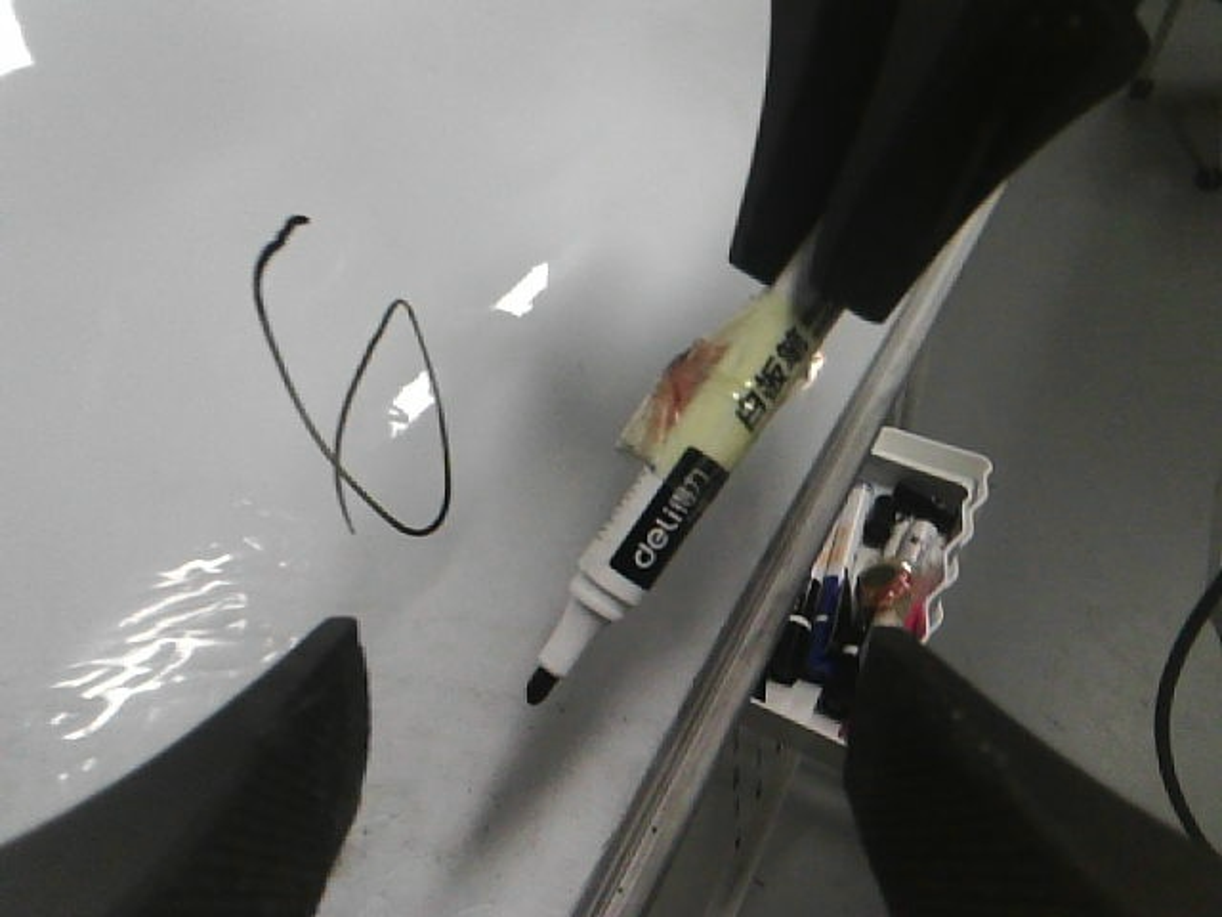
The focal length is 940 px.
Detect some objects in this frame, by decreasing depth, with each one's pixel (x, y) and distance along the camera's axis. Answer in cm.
1. crumpled plastic wrapper: [657, 415]; 19.0 cm
2. marker pen: [709, 407]; 18.3 cm

